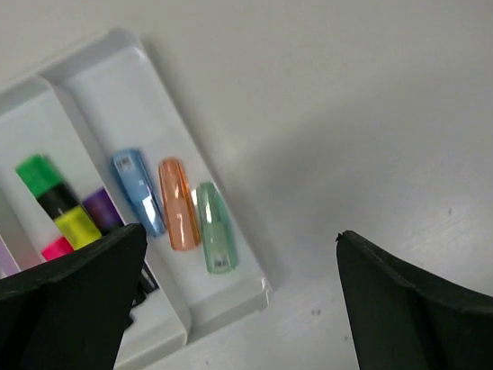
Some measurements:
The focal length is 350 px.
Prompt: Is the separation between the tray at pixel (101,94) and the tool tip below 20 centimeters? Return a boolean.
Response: false

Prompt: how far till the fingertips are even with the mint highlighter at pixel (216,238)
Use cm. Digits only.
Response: 9.7

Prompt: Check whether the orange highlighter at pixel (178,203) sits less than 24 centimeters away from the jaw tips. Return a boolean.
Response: true

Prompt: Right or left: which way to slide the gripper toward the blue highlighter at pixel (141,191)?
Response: left

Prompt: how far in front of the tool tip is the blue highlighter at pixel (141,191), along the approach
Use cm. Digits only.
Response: 12.2

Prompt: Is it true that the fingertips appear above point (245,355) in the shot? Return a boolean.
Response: true

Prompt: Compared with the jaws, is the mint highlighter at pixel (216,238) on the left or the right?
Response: left

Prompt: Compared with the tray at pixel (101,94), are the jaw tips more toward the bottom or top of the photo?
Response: bottom

